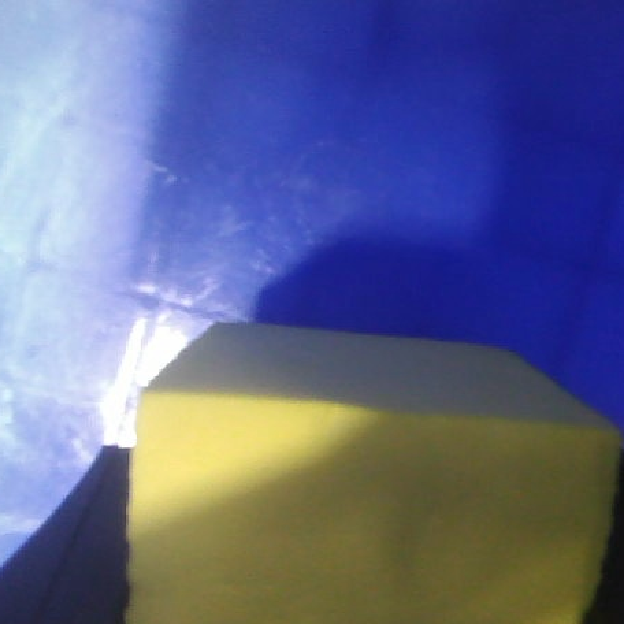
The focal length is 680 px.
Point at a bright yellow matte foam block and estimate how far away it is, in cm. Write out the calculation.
Pixel: (370, 507)
Endpoints: (130, 490), (615, 490)
Span in the image = 615 − 130 = 485 px
True span ≈ 5.7 cm
Distance = focal length × true span / span in the image = 680 × 5.7 / 485 = 8.0 cm
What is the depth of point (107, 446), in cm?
10.3
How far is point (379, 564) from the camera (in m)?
0.08
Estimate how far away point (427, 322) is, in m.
0.15
